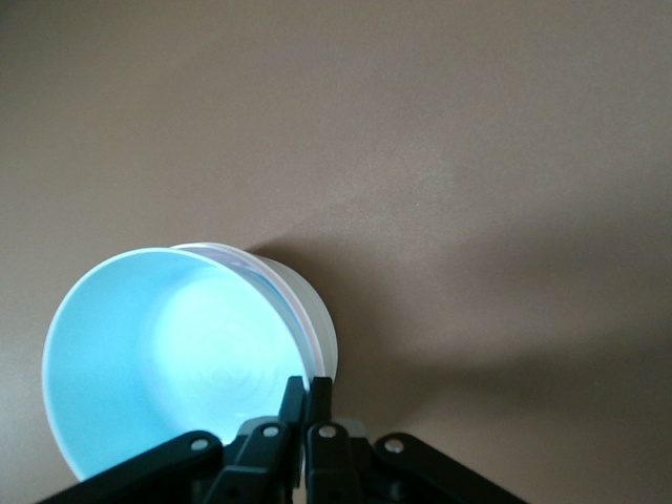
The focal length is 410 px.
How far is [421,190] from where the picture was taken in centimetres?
20.0

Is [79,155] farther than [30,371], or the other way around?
[30,371]

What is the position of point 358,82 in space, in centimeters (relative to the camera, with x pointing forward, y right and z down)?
(20.7, 1.0, -8.8)

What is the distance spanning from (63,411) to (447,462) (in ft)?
0.52

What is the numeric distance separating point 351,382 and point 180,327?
0.309 ft

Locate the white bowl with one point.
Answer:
[316,321]

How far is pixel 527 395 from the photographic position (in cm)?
18.9

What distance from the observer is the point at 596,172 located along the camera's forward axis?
0.565 ft

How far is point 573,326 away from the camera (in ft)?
0.59

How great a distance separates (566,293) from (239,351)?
0.16 metres

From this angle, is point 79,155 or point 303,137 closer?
point 303,137

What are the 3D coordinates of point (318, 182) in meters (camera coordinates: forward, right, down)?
(0.219, -0.011, -0.038)

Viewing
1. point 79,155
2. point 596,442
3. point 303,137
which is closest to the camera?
point 596,442

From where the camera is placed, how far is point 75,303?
17.0 centimetres

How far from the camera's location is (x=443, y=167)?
0.20 meters

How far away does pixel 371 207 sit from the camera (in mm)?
210

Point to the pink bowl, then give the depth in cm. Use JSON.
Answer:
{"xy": [298, 303], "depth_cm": 17.0}

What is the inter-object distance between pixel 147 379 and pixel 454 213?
17.2cm

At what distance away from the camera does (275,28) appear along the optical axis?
222 mm
